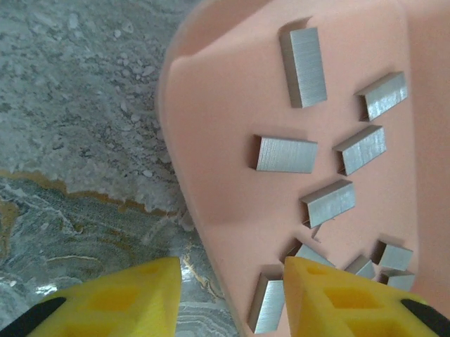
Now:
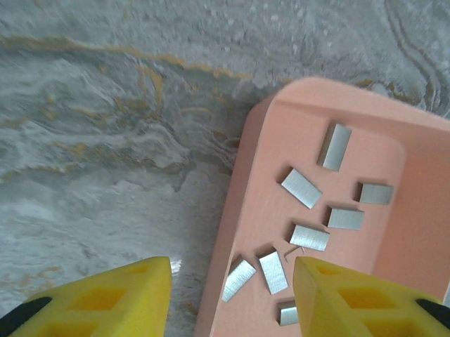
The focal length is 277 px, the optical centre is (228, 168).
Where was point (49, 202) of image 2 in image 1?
out of view
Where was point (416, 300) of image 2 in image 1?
on the gripper
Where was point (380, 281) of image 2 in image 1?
on the gripper
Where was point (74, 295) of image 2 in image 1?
on the gripper
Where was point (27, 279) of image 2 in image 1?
out of view
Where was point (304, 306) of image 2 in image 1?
on the gripper
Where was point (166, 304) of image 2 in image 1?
on the gripper
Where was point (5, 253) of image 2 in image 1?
out of view
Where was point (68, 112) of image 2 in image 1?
out of view
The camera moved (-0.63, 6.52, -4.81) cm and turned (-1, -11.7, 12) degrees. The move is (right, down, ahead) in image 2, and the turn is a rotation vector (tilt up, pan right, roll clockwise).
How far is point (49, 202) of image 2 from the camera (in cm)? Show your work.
Same point in image 1: out of view, so can't triangulate
Estimated depth: about 13.2 cm
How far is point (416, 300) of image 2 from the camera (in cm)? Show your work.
Same point in image 1: it moves with the camera, so can't triangulate
Estimated depth: about 6.1 cm
